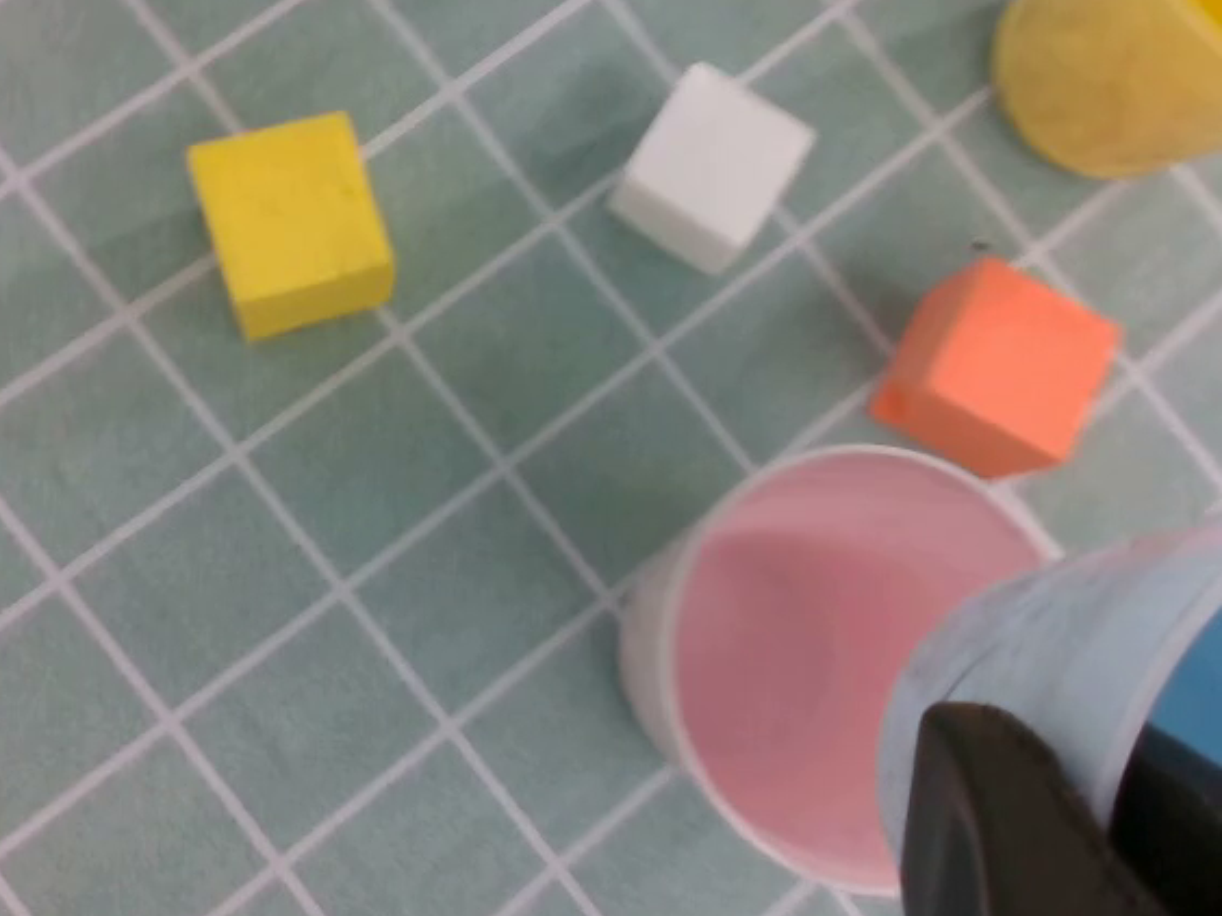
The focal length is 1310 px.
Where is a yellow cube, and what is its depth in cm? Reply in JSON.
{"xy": [302, 250], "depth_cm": 29.1}
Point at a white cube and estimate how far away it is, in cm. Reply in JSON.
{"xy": [723, 153], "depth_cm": 31.6}
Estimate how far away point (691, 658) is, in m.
0.321
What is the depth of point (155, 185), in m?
0.328
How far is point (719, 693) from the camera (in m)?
0.320
